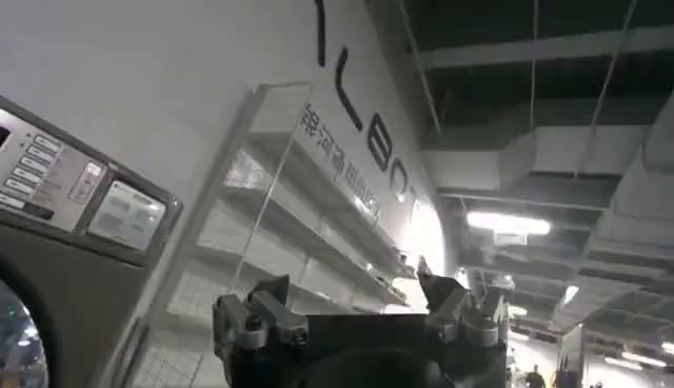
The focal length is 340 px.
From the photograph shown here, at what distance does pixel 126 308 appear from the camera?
480 mm
